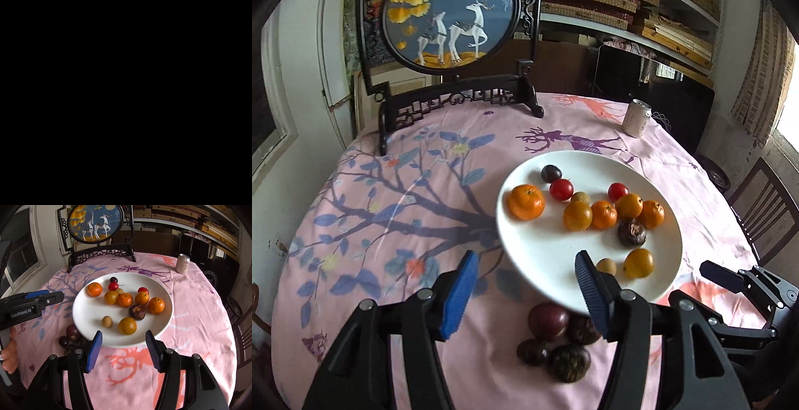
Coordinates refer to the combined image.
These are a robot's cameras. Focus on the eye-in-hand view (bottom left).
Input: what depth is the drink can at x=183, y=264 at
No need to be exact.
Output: It's roughly 35 centimetres from the lens.
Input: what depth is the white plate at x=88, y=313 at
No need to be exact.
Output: It's roughly 24 centimetres from the lens.
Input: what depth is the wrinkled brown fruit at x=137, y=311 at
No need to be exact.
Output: It's roughly 22 centimetres from the lens.
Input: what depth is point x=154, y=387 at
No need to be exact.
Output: It's roughly 13 centimetres from the lens.
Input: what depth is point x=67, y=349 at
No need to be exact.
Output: It's roughly 16 centimetres from the lens.
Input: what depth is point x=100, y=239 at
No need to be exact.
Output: It's roughly 42 centimetres from the lens.
